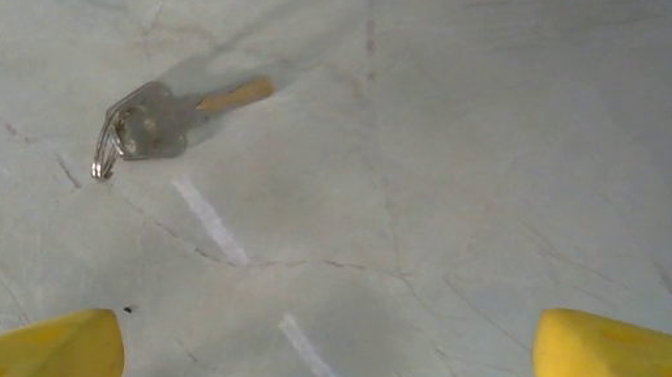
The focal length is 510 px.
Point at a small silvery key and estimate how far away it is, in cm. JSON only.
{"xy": [145, 125], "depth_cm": 16.2}
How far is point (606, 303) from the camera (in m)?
0.156
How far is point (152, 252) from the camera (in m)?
0.167
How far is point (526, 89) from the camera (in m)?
0.150
